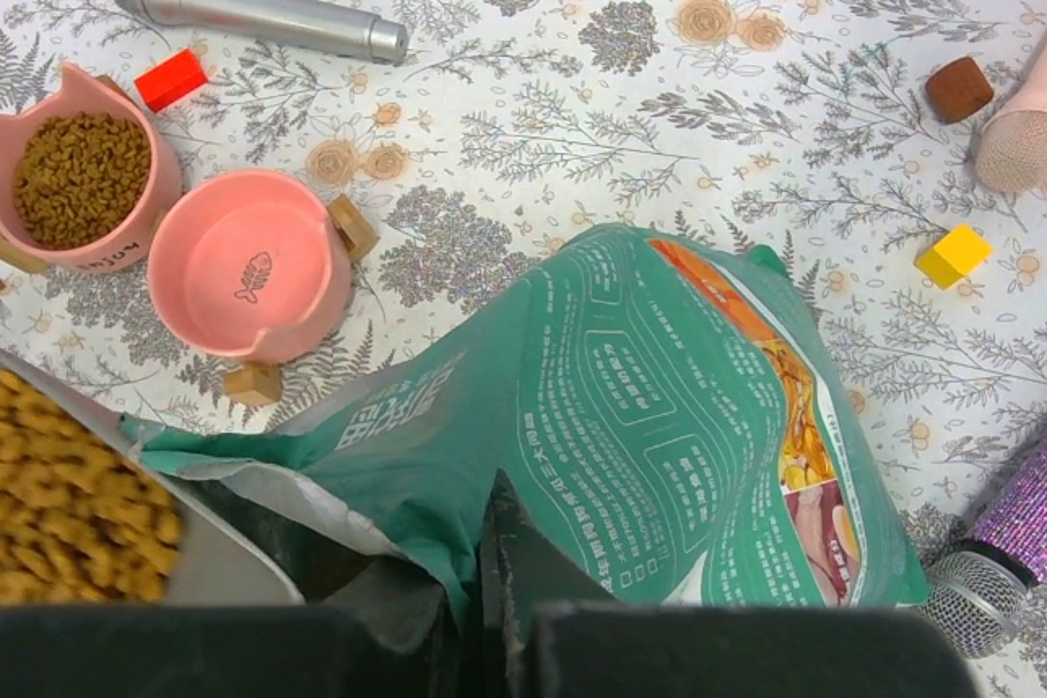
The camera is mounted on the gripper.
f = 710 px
Let me know the depth of the pink microphone @ (1033, 134). Tell me briefly. -> Maybe 41.8 centimeters.
Give your best guess for how wide the kibble @ (85, 163) is. Tell me briefly. -> My estimate is 9.6 centimeters.
How far away from the viewer does the kibble @ (85, 163) sit? Tell me briefly. -> Roughly 48.5 centimeters from the viewpoint.
If I'm looking through this camera, how far away is the round bowl @ (247, 253)? Tell me briefly. -> 48.1 centimeters, roughly.
